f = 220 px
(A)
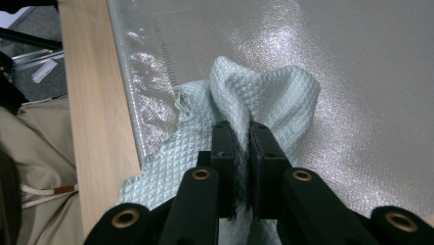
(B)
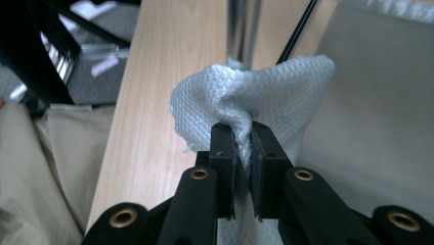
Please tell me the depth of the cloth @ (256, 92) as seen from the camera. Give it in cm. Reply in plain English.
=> The cloth @ (256, 92) is at a depth of 9.5cm.
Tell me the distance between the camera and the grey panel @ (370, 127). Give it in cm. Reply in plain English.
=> The grey panel @ (370, 127) appears at a camera distance of 18.5cm.
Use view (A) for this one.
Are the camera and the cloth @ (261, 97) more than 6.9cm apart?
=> yes
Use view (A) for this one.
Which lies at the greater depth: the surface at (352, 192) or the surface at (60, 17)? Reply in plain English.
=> From the camera's viewpoint, the farther of the surface at (352, 192) and the surface at (60, 17) is the surface at (60, 17).
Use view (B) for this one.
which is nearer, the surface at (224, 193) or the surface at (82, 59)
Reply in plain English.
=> Between the surface at (224, 193) and the surface at (82, 59), the one more in the foreground is the surface at (224, 193).
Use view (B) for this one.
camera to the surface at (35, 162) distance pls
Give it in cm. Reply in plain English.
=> The distance between the lens and the surface at (35, 162) is 23.9cm.
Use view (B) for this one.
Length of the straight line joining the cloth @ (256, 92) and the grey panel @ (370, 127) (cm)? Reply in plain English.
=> A string stretched from the cloth @ (256, 92) to the grey panel @ (370, 127) would measure 14.5cm.
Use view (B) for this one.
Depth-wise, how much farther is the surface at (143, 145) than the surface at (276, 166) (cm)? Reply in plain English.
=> The offset in depth of the surface at (143, 145) relative to the surface at (276, 166) is 11.8cm.
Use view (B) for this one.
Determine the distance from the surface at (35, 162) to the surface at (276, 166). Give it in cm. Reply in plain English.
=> As the crow flies, the surface at (35, 162) to the surface at (276, 166) is 27.5cm.
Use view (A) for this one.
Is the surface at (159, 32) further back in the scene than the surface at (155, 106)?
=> yes
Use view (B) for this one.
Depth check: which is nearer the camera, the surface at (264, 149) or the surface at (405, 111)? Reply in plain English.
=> Looking at the surface at (264, 149) and the surface at (405, 111), what sits nearer the lens is the surface at (264, 149).
